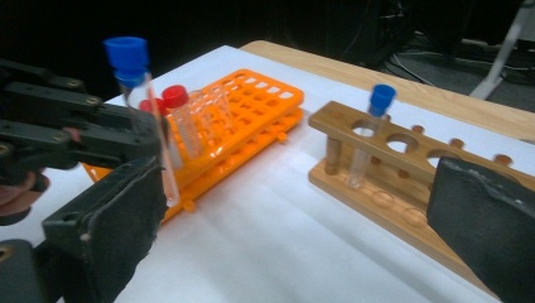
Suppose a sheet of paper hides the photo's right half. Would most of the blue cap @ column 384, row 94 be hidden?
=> yes
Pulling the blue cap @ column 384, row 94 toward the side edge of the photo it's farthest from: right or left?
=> left
